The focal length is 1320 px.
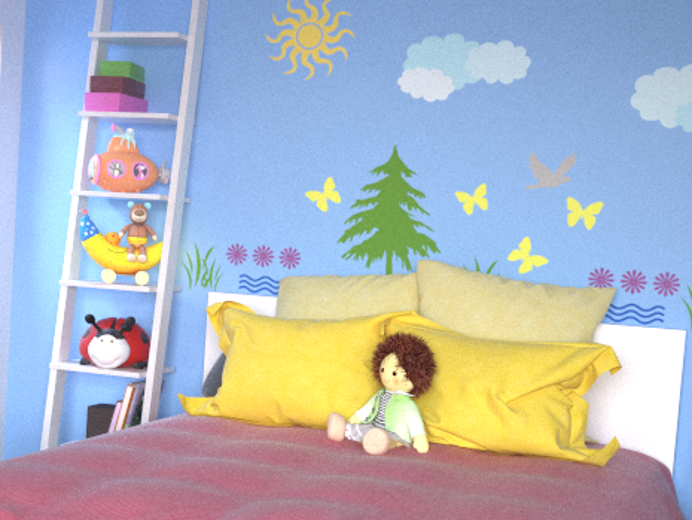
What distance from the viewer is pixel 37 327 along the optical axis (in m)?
4.77

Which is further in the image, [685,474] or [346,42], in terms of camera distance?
[346,42]

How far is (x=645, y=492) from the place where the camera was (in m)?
3.47

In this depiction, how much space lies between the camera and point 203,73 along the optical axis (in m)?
4.58

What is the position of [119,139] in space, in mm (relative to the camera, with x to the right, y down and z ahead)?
(-765, -408, 4439)

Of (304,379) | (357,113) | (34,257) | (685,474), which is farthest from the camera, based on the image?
(34,257)

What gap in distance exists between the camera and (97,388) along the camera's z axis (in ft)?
15.4

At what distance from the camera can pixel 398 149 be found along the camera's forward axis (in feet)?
14.4

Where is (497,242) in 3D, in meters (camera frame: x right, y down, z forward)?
(0.48, -0.05, 4.29)

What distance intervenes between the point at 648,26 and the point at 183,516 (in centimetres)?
237

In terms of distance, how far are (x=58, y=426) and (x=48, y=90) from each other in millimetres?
1230

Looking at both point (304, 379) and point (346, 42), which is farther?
point (346, 42)

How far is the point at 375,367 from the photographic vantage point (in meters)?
3.61

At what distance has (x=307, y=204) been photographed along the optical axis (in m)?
4.47

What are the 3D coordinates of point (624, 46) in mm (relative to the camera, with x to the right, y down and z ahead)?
(843, -646, 4191)

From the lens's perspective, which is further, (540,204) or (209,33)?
(209,33)

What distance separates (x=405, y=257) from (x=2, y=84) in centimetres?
157

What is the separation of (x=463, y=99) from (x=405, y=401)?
3.98 ft

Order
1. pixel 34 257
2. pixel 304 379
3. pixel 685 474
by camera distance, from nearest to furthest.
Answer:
pixel 304 379
pixel 685 474
pixel 34 257

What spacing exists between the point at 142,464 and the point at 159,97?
192 cm

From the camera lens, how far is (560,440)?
11.7ft

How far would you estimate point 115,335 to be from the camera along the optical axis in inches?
169

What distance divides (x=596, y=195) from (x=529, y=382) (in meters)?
0.87
